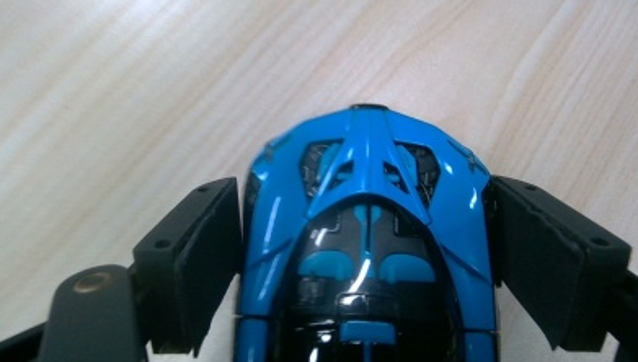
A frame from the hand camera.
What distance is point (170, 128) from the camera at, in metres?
Roughly 0.129 m.
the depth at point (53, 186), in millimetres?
Around 126 mm.
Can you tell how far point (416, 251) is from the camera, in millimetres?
77 mm from the camera.
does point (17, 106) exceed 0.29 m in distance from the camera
no
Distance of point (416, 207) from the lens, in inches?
3.2 in from the camera.
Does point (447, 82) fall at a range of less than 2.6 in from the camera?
no
